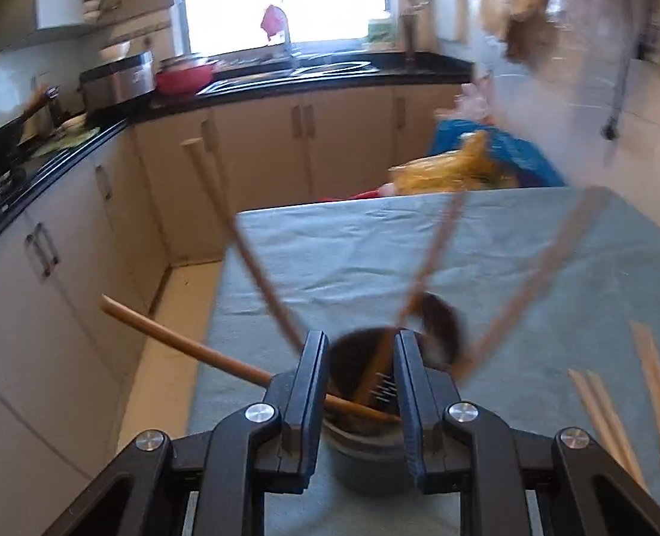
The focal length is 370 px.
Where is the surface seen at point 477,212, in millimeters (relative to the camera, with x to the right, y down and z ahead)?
(224, -84, 522)

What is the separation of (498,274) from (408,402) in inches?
14.38

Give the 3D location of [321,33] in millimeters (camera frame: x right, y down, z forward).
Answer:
(-70, -1253, 1690)

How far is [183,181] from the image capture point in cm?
146.9

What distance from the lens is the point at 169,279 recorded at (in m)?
1.64

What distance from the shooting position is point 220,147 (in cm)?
139.8

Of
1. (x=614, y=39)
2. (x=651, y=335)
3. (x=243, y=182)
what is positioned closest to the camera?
(x=651, y=335)

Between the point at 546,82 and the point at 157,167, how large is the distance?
1.49 metres

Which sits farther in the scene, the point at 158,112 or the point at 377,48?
the point at 377,48

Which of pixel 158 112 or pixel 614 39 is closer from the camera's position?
pixel 614 39

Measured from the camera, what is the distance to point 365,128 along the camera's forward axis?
140.0 cm

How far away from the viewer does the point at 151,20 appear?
1446mm

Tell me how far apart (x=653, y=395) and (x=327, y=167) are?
4.632 ft

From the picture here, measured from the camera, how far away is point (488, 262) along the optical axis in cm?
42.2

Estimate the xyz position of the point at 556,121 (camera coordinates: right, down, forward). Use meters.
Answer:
(0.626, -0.407, 0.824)

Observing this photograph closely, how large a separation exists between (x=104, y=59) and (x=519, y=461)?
1.68 m

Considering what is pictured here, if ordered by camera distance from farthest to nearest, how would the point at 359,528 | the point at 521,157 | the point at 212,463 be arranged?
the point at 521,157 → the point at 359,528 → the point at 212,463

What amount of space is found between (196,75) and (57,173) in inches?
35.52

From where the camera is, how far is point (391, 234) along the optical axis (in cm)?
48.7

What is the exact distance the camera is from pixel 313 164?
4.864ft

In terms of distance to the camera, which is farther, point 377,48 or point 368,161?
point 377,48

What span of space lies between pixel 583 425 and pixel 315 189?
1426 mm

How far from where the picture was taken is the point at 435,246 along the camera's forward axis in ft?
1.42
